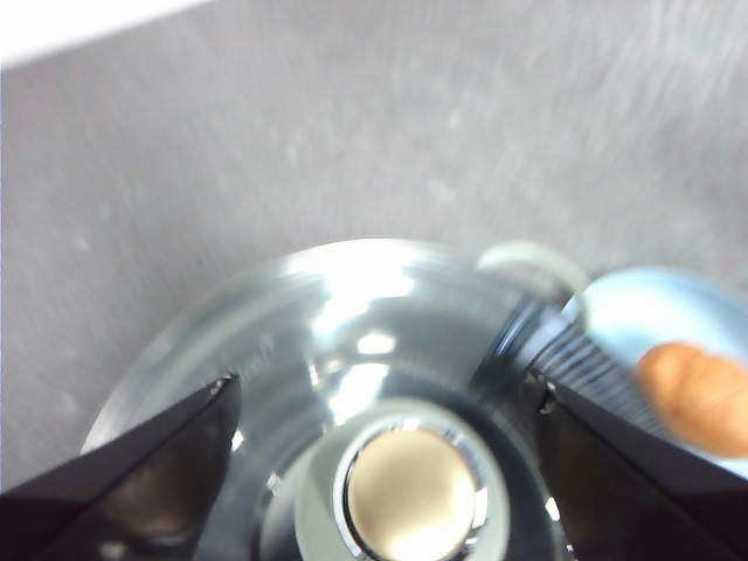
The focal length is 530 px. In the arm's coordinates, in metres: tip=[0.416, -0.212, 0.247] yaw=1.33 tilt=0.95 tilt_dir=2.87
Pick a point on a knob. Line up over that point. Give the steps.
Knob: pixel (411, 489)
Going straight down, the gripper lands at: (376, 440)
Offset right in the image ≈ 0.011 m
Offset up in the image ≈ -0.014 m
Image right, in the arm's axes = (cos(yaw), sin(yaw)) = (cos(1.33), sin(1.33)) = (0.238, 0.971)
Image up, in the arm's axes = (-sin(yaw), cos(yaw)) = (-0.971, 0.238)
Move = offset right · image right + offset up · image up = 0.011 · (0.238, 0.971) + (-0.014) · (-0.971, 0.238) = (0.016, 0.007) m
Target = tip + move = (0.416, -0.212) + (0.016, 0.007) = (0.432, -0.205) m
Length of the move = √(0.016² + 0.007²) = 0.017 m
Lined up already (within 0.02 m)? 0.017 < 0.02, so yes
